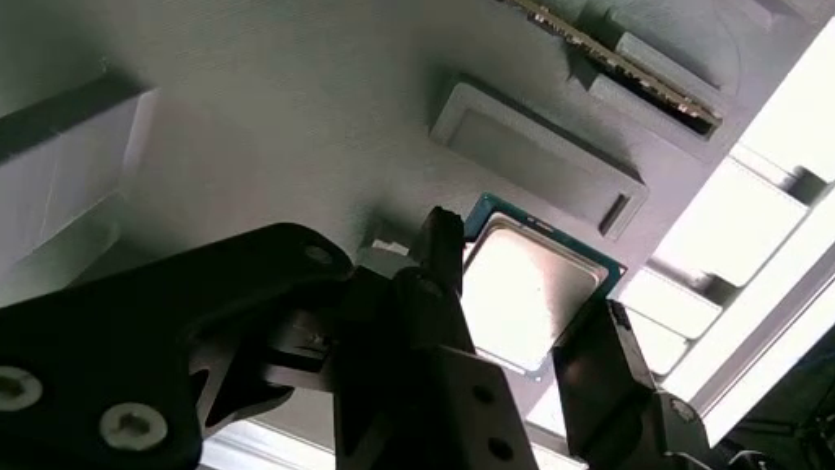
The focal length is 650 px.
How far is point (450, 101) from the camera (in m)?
0.158
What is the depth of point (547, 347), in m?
0.162
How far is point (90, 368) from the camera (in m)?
0.071
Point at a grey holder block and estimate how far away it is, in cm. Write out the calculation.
Pixel: (484, 129)
Endpoints: (445, 106), (635, 212)
Span in the image = √((635 − 445)² + (212 − 106)²) = 218 px
Actual span ≈ 5.7 cm
Depth = focal length × actual span / span in the image = 650 × 5.7 / 218 = 17.0 cm
